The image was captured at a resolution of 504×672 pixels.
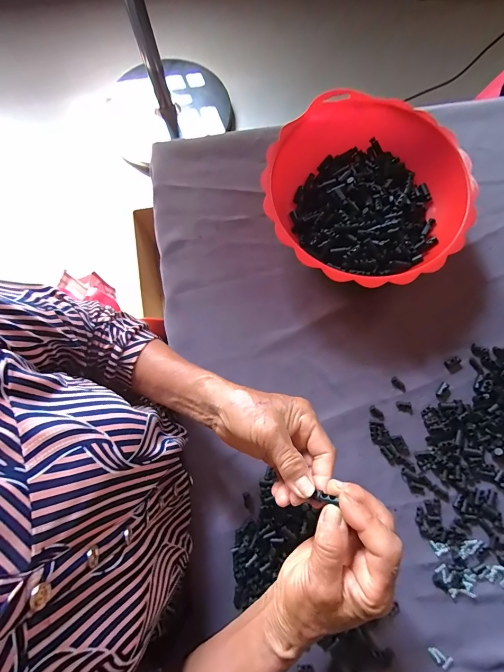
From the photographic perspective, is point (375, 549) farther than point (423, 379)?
No

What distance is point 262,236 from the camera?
0.440 metres

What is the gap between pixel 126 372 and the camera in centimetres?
33.2

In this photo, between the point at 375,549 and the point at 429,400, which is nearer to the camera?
the point at 375,549

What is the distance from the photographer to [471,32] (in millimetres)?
1224

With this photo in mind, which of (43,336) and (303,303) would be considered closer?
(43,336)

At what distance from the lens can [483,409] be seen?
390 millimetres

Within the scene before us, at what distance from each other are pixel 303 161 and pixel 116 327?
12.46 inches

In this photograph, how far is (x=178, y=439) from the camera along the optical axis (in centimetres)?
34.8

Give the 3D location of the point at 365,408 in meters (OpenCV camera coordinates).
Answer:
(0.140, 0.090, 0.398)

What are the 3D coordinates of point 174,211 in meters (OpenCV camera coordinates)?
(-0.108, -0.174, 0.452)

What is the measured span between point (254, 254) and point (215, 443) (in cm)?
25.1

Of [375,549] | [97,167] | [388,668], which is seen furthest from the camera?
[97,167]

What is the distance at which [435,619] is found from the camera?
0.356m

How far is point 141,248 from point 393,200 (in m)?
0.631

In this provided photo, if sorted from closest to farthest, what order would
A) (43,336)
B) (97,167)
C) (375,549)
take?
(375,549) → (43,336) → (97,167)

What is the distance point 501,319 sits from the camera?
42.0cm

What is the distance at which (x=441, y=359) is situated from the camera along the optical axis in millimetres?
409

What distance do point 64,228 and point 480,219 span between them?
225.8 centimetres

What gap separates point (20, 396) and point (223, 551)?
289mm

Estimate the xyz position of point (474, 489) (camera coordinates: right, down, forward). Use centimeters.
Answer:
(25.9, 17.9, 37.7)

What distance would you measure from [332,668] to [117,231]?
77.30 inches

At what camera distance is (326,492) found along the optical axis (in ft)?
0.799
